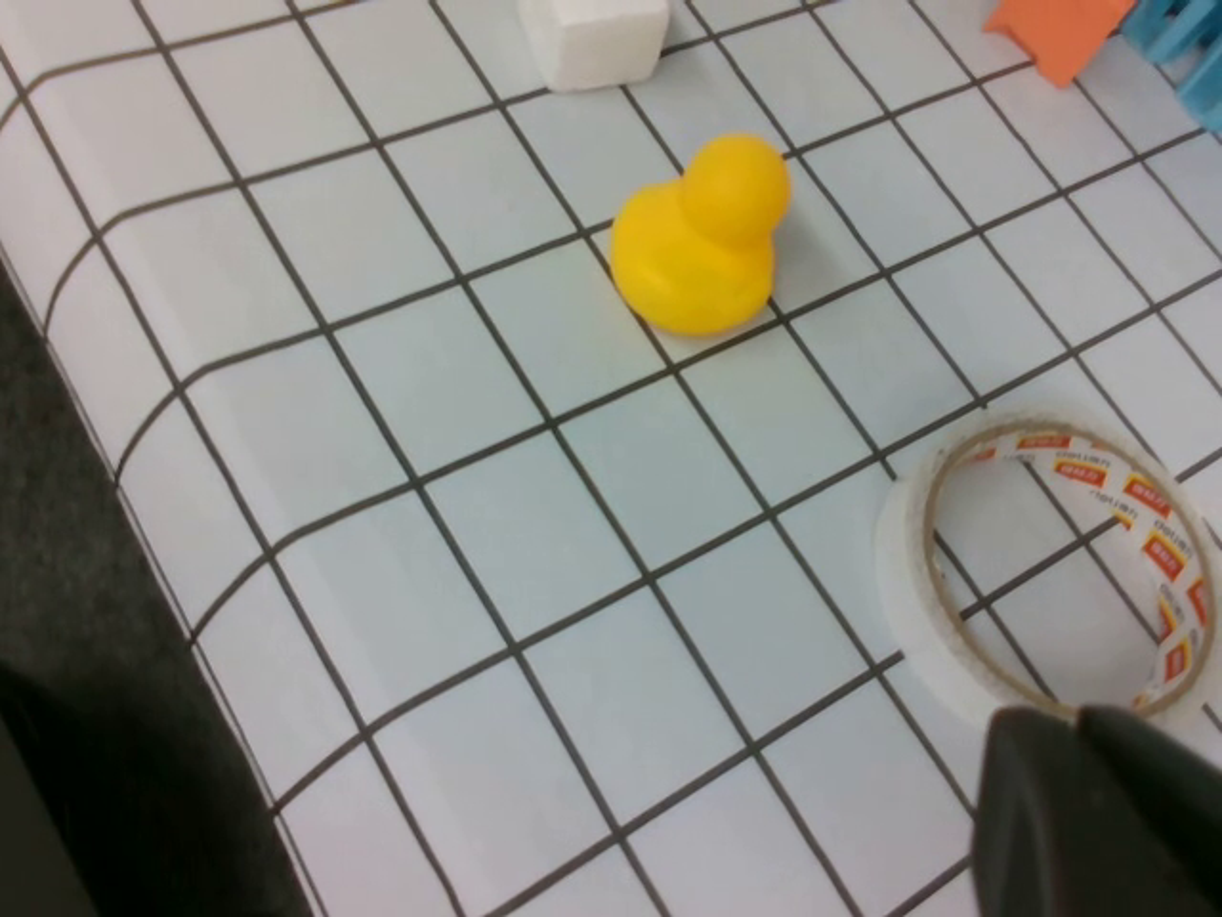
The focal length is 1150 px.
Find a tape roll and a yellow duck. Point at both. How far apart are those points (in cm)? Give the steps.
Tape roll: pixel (1066, 447), depth ≈ 33.0 cm
Yellow duck: pixel (694, 256), depth ≈ 31.0 cm
Gap across the image ≈ 11.9 cm
Depth gap = 33.0 − 31.0 = 2.0 cm
Total distance = √(gap across the image² + depth gap²) = √(11.9² + 2.0²) = 12.1 cm
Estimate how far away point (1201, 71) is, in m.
0.418
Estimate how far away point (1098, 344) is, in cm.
36.9
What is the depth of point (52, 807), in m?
1.017
